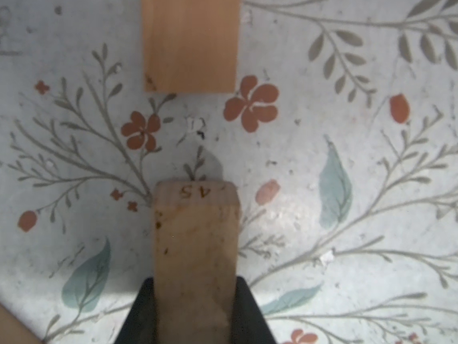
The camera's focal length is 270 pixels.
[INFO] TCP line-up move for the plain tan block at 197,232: right 0.1 cm / up 3.1 cm
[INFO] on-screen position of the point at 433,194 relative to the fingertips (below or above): above
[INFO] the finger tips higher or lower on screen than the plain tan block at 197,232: lower
